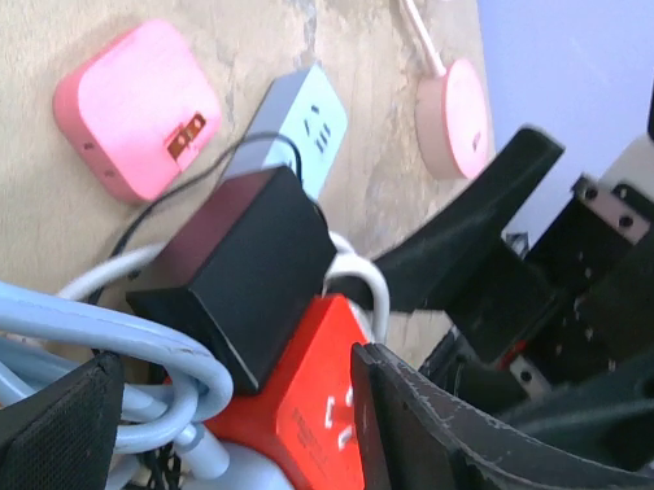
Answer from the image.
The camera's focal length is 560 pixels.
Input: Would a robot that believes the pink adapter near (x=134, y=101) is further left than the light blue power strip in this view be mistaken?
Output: no
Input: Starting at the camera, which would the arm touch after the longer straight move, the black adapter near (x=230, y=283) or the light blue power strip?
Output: the light blue power strip
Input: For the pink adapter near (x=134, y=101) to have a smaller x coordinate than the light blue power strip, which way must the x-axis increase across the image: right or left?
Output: right
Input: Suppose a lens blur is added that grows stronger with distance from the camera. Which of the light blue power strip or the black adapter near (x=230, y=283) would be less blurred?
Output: the black adapter
